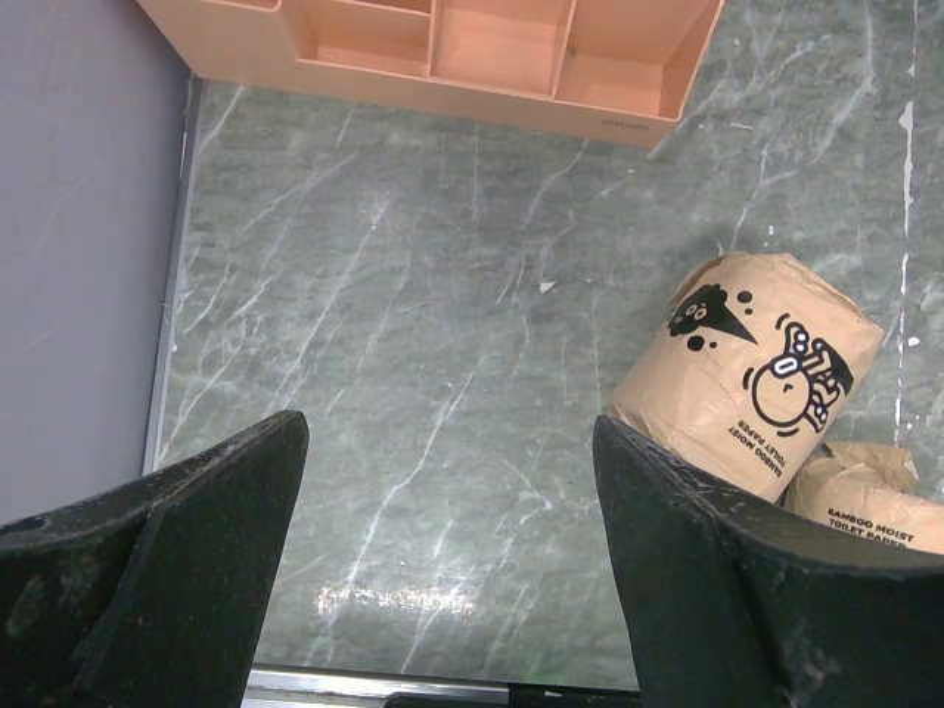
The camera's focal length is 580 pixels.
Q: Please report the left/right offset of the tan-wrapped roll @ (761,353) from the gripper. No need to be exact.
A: right by 15 cm
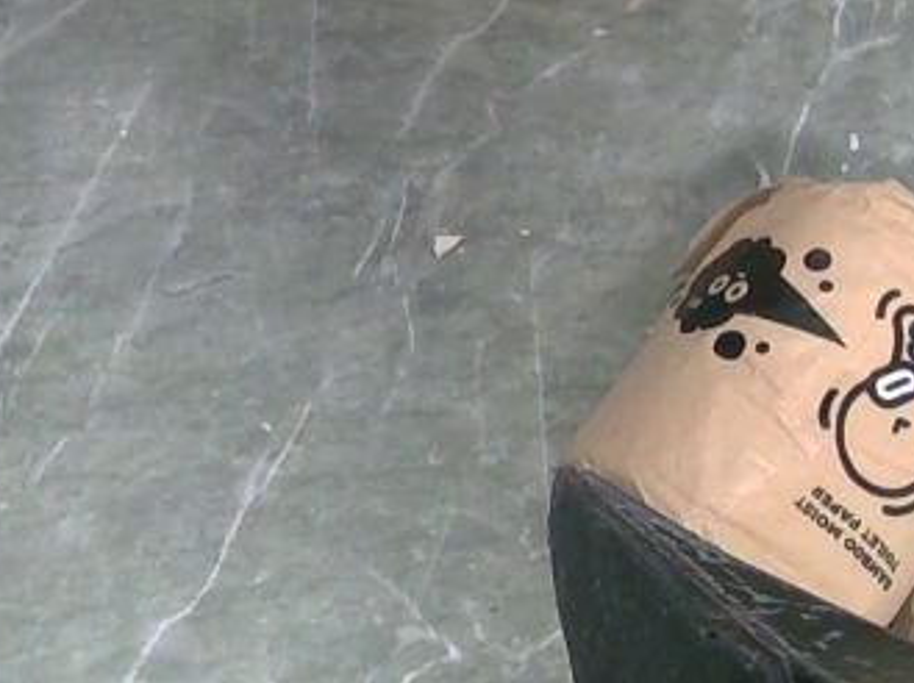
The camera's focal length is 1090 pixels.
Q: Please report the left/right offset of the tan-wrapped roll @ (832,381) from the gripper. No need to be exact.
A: right by 15 cm
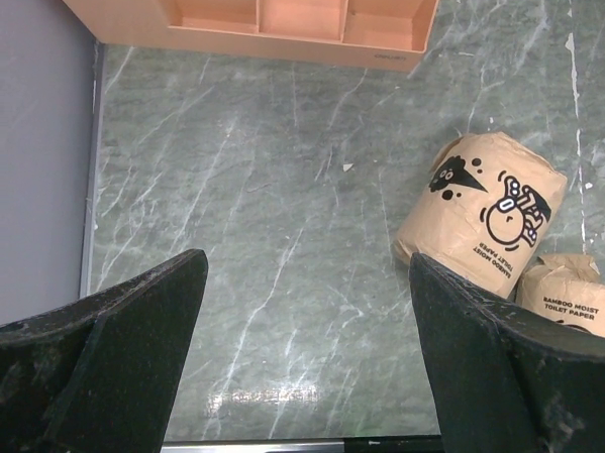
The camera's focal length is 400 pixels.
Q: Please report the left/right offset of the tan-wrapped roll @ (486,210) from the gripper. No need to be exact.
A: right by 13 cm
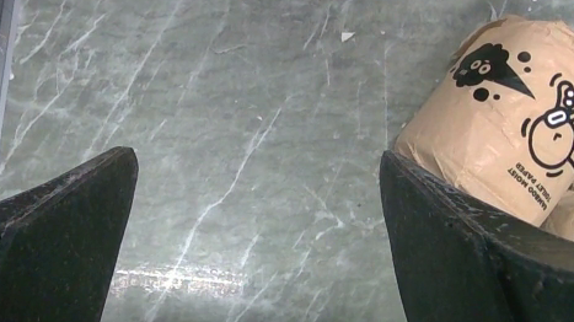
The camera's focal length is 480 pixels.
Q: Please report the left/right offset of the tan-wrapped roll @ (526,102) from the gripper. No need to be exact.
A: right by 15 cm
